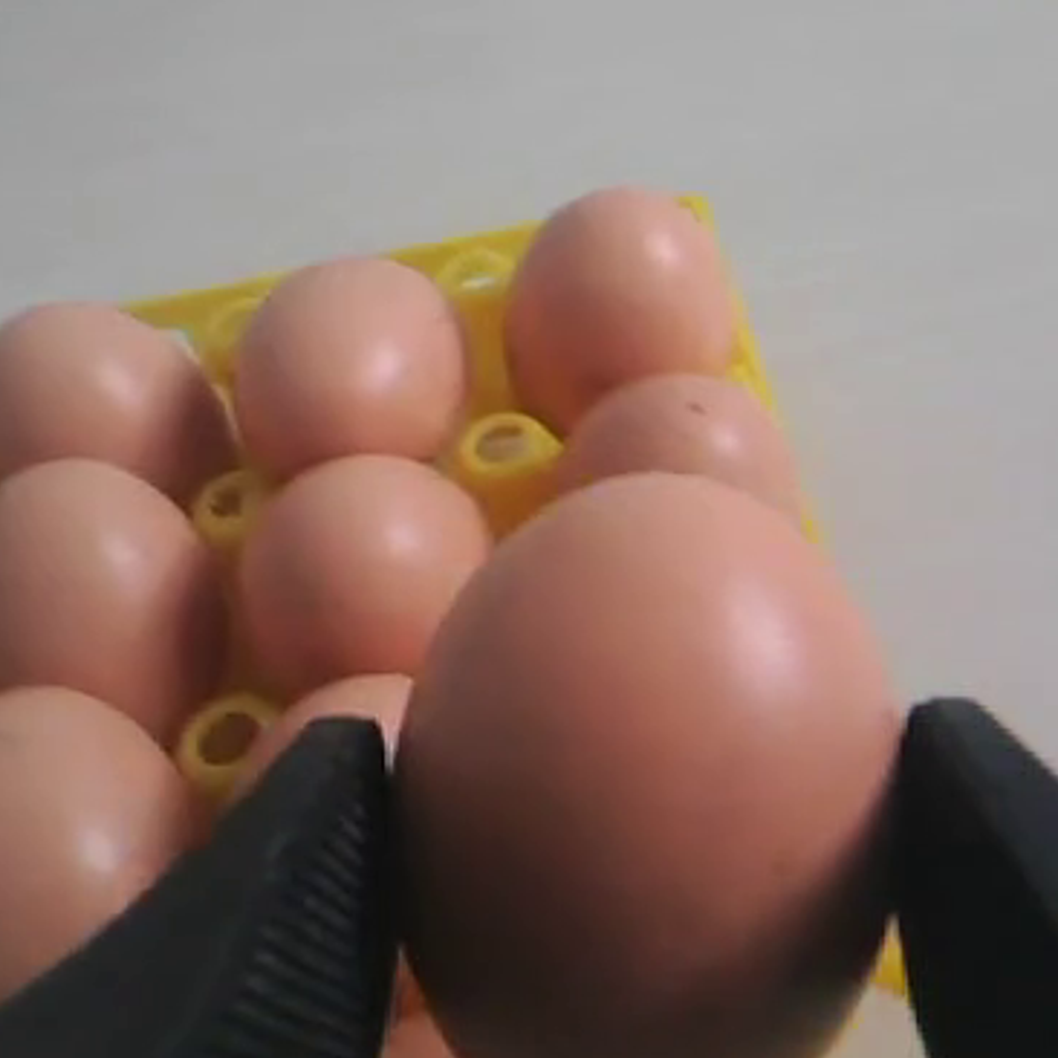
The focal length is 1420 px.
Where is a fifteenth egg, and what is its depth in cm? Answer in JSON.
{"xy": [646, 732], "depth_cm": 9.9}
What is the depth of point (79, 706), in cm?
20.0
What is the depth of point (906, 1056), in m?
0.216
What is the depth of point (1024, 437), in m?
0.305
